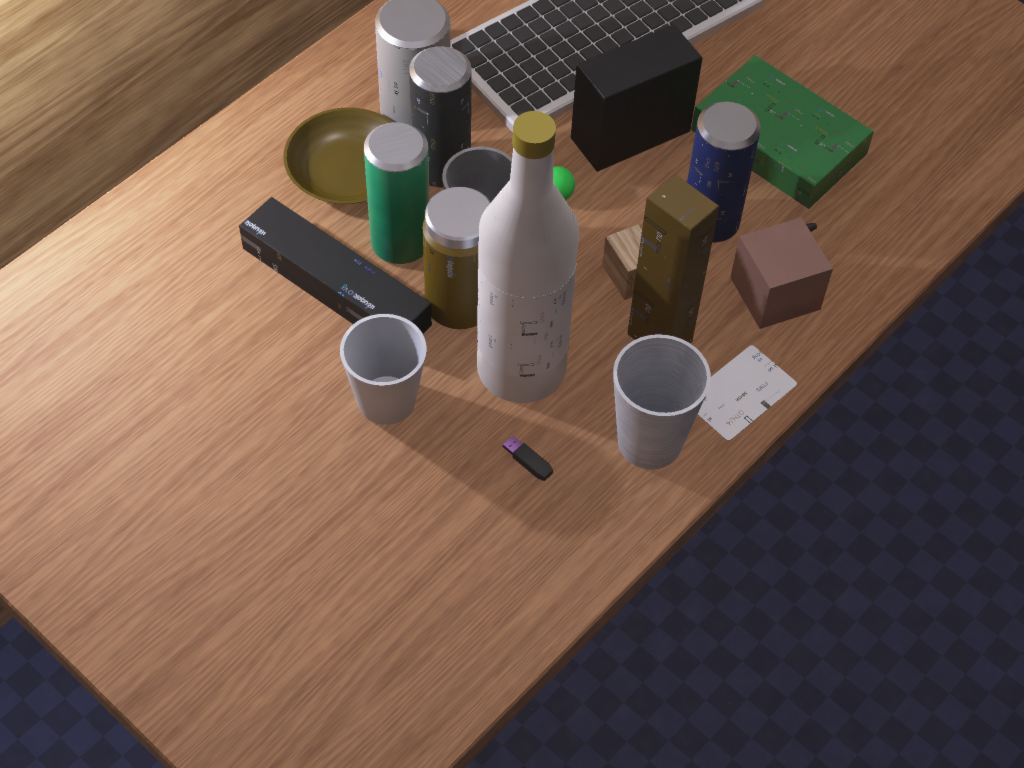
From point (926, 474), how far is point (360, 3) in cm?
102.7

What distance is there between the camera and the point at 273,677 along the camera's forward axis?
1291 mm

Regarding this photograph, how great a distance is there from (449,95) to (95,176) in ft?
1.762

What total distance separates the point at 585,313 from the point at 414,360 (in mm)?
171

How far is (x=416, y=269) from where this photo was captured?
4.933ft

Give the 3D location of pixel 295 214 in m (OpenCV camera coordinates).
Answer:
(-0.189, -0.148, 1.490)

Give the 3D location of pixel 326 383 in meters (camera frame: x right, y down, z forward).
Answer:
(-0.156, 0.000, 1.436)

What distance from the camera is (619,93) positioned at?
4.895 feet

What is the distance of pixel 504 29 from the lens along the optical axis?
1642mm

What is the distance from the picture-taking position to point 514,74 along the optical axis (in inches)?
63.39

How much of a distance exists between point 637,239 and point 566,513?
0.258 meters

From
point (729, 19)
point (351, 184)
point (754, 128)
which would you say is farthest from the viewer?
point (729, 19)

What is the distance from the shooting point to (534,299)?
1.307 meters

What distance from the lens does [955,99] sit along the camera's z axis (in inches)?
64.16

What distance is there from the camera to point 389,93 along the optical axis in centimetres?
154.7

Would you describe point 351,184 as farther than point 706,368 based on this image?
Yes

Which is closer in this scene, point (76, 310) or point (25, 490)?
point (25, 490)
